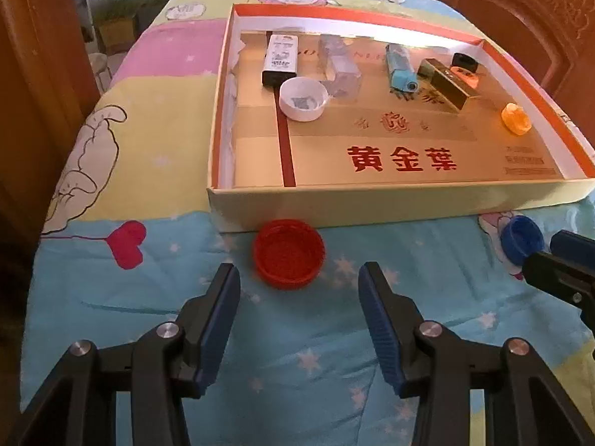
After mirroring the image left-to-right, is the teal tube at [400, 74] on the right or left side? left
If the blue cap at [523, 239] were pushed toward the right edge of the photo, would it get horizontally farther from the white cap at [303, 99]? yes
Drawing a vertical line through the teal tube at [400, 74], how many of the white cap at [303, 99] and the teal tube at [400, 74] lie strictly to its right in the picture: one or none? none
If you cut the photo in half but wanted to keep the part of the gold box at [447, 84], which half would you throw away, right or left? left
